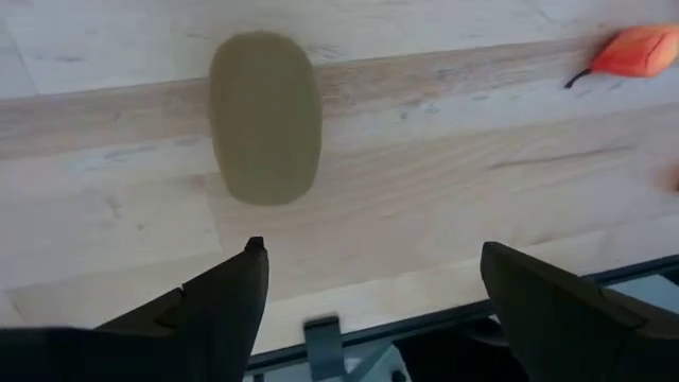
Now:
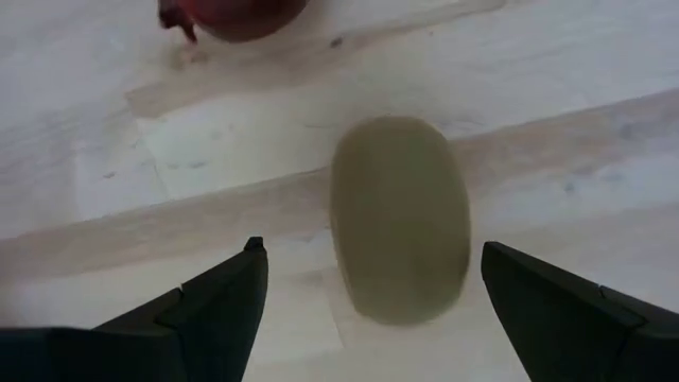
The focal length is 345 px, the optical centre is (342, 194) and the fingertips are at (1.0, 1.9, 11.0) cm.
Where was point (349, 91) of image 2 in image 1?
[224, 5]
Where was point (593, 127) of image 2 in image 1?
[421, 69]
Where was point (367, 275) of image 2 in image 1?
[242, 164]
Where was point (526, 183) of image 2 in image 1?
[371, 109]
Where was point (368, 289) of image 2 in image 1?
[243, 176]
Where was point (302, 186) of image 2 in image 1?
[181, 93]
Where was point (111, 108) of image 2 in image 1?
out of view
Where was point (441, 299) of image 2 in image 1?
[301, 186]
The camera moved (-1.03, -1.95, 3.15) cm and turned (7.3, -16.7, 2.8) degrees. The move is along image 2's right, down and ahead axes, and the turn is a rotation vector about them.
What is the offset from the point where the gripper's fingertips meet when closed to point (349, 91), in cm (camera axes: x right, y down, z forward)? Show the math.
Match in image 1: (224, 5)
Lens distortion: small, but there's too little parallax to triangulate reliably
Depth: about 13.4 cm
Right of the camera = (x - centre x) * depth / focal length = (349 - 342) * 13.4 / 345 = 0.3 cm
Down from the camera = (y - centre y) * depth / focal length = (91 - 194) * 13.4 / 345 = -4.0 cm
From the fingertips = (right, down, depth) - fingertips = (0.3, -4.0, 13.4) - (1.0, 1.9, 11.0) = (-0.7, -5.9, 2.4) cm
Would the fingertips close on that exact spot? no
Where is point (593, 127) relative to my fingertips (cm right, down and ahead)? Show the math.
Match in image 1: (421, 69)
Lens distortion: small
With the camera's turn undone = (421, 69) rotated by (-7.3, 16.7, -2.8) degrees = (526, 99)
Shift in x = 526 - 593 = -67 px
Pixels from centre = 526 - 342 = 184 px
Depth = (focal length * move right - pixels from centre * move ahead) / shift = (345 * (-1.03) - 184 * 3.15) / (-67) = (-355.35 - 579.6) / (-67) = -934.95 / (-67) = 14.0 cm
Right of the camera = (x - centre x) * depth / focal length = (593 - 342) * 14.0 / 345 = 10.2 cm
Down from the camera = (y - centre y) * depth / focal length = (127 - 194) * 14.0 / 345 = -2.7 cm
From the fingertips = (right, down, depth) - fingertips = (10.2, -2.7, 14.0) - (1.0, 1.9, 11.0) = (9.2, -4.6, 3.0) cm
Would the fingertips close on that exact spot? no
